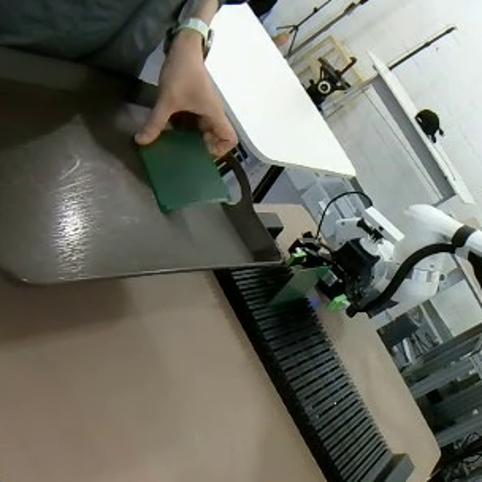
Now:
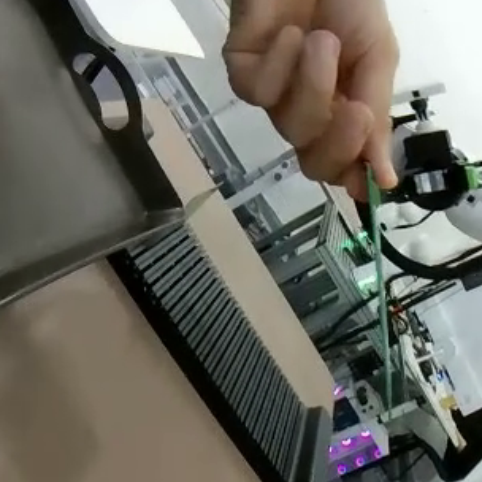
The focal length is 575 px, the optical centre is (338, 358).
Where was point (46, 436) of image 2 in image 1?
[159, 399]
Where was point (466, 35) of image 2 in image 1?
out of view
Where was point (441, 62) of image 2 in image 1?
out of view
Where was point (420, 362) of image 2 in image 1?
out of view
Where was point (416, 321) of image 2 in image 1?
out of view
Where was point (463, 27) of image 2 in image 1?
out of view
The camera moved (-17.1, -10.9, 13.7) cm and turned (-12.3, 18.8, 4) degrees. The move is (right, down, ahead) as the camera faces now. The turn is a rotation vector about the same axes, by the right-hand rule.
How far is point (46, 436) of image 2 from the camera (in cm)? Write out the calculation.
In image 1: (159, 399)
Lens distortion: too large to triangulate
Estimated depth ≈ 35.9 cm
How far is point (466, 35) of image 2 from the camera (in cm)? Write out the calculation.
In image 1: out of view, so can't triangulate
Estimated depth ≈ 347.6 cm
